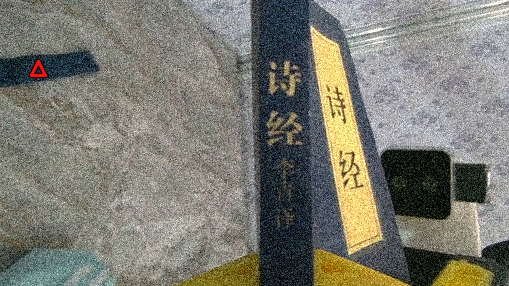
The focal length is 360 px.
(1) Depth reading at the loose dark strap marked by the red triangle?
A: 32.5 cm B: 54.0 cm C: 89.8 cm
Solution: A
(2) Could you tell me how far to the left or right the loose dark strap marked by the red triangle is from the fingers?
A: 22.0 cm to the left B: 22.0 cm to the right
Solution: A
